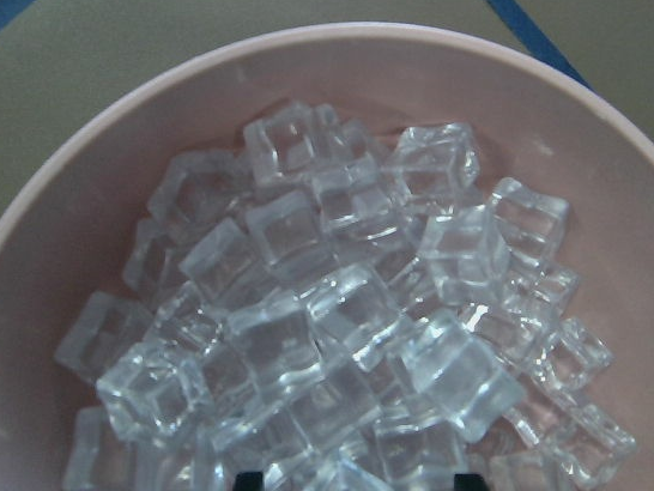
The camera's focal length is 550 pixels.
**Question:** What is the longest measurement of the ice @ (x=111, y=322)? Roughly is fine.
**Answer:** The estimated length of the ice @ (x=111, y=322) is 3 cm.

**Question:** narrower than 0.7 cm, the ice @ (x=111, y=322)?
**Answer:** No

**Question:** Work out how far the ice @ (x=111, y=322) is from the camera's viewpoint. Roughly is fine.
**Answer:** From where the picture was taken, the ice @ (x=111, y=322) is about 18 cm away.

